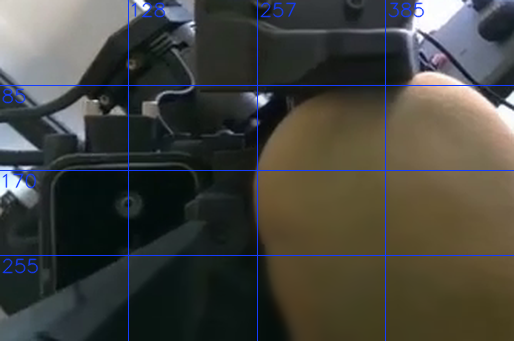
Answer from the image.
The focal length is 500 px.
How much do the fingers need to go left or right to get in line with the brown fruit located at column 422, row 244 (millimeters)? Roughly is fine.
right by 4 mm
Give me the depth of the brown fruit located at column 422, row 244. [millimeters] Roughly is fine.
73 mm
